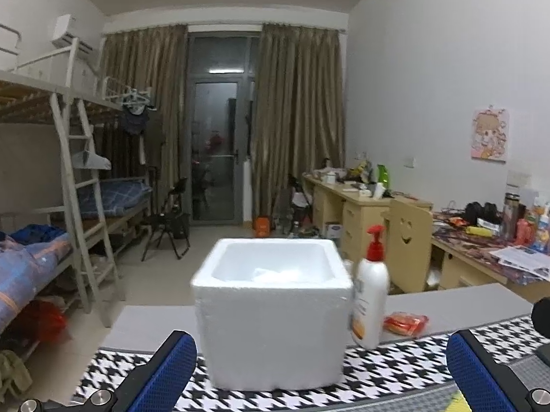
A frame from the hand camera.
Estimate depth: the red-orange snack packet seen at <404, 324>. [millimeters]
Roughly 501 millimeters from the viewpoint.
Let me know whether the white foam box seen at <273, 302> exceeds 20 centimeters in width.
no
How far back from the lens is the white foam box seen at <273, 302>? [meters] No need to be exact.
It's about 0.31 meters away.
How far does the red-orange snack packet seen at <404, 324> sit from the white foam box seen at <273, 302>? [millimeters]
Close to 282 millimeters.
